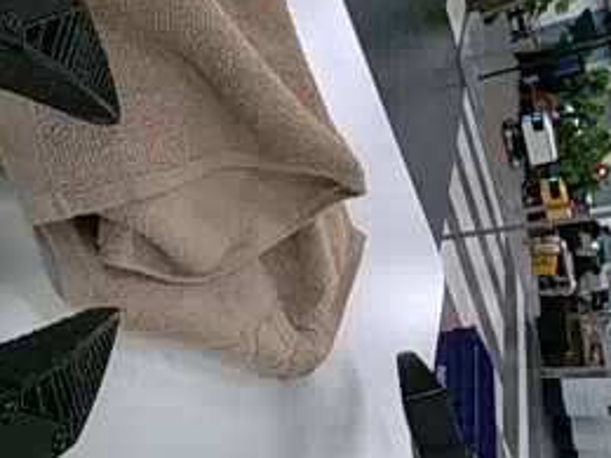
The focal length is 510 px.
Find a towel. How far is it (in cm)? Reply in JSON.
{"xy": [186, 212], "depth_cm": 24.2}
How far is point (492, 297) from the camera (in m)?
5.80
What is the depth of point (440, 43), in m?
5.60
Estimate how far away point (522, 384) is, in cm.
676.5
